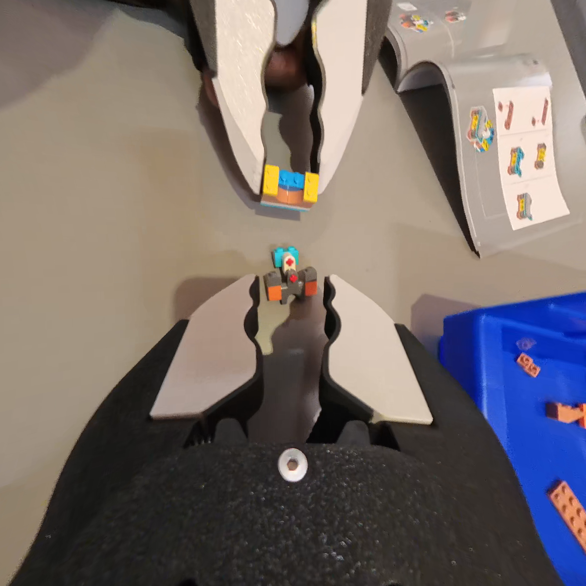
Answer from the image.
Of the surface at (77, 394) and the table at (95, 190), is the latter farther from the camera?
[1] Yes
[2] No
[1] Yes
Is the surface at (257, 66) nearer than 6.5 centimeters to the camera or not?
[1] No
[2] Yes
[1] No
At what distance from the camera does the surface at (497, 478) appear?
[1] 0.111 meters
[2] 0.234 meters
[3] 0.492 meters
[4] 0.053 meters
[4] 0.053 meters
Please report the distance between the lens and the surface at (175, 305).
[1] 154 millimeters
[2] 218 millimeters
[1] 154 millimeters
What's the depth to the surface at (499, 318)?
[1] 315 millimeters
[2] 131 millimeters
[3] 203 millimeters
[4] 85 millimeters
[2] 131 millimeters
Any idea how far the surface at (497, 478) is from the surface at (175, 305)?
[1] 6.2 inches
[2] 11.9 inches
[1] 6.2 inches
